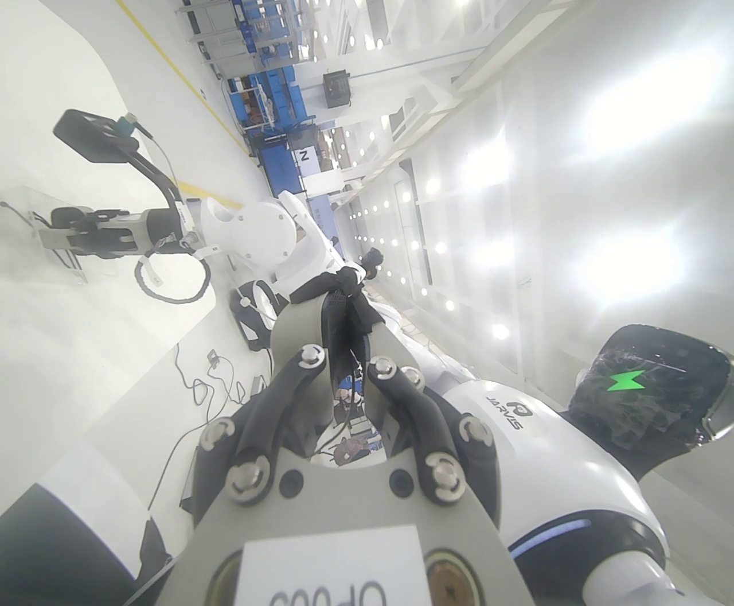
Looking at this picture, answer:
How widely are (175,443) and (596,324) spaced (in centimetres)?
354.4

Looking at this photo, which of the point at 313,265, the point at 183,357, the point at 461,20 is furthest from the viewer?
the point at 461,20

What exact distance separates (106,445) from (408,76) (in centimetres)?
523.9

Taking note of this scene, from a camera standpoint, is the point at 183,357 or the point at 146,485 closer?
the point at 146,485

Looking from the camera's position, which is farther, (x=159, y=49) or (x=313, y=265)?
(x=159, y=49)

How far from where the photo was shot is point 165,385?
1277 millimetres

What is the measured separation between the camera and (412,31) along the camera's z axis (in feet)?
13.773

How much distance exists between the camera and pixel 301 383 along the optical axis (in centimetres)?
8.7

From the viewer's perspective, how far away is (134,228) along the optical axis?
27.9 cm

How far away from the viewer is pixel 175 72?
2.646m

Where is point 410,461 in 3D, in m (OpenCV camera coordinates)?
(0.015, 0.042, 0.067)

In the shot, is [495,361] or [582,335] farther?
[495,361]

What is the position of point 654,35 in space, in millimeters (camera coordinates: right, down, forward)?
(1965, -1731, 1666)

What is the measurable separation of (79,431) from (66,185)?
329mm

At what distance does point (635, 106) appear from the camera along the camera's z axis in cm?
166.3

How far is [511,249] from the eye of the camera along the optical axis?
331.3 cm

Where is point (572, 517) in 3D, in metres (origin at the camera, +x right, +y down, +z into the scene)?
(0.177, 0.175, 0.207)

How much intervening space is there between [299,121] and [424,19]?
8.279 feet

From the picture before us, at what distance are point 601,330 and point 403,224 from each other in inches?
183.70

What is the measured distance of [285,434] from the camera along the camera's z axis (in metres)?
0.075

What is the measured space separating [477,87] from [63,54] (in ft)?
14.158

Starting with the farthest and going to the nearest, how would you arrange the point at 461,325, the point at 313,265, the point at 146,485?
the point at 461,325 > the point at 146,485 > the point at 313,265

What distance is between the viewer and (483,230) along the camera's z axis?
382.0 centimetres
